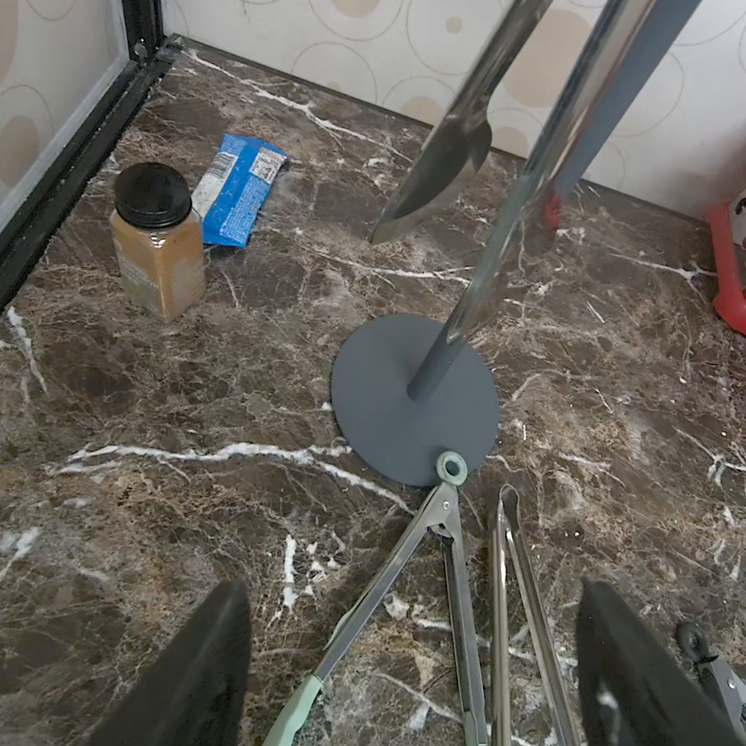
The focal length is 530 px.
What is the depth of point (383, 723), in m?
0.30
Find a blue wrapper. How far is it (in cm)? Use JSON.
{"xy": [233, 188], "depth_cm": 46.0}
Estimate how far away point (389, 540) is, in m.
0.35
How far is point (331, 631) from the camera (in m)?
0.32
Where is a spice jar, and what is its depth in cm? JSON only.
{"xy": [154, 221], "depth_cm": 31.6}
